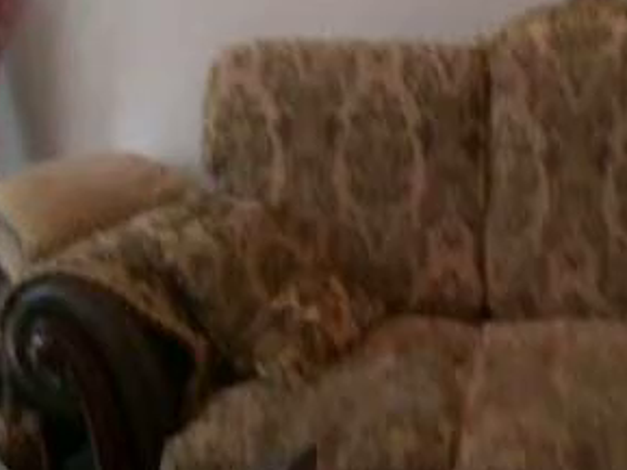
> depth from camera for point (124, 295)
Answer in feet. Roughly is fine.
5
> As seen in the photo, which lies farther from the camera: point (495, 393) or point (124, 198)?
point (124, 198)
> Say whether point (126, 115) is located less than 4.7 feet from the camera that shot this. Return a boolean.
false
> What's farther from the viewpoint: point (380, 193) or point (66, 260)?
point (380, 193)
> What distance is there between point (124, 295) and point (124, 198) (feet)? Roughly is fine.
2
